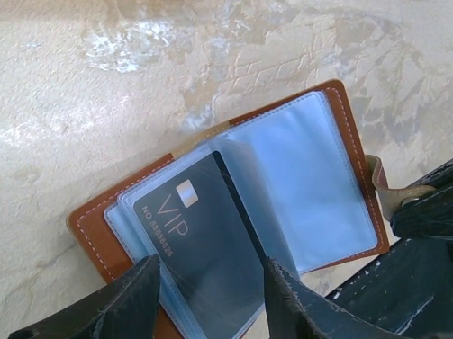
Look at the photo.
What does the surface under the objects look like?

It is a pale, cream-coloured surface with a mottled, textured pattern.

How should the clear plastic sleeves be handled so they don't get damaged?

Gently, without pulling or creasing them.

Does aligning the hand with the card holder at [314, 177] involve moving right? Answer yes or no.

yes

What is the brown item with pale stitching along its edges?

It is an open card holder with clear plastic sleeves inside.

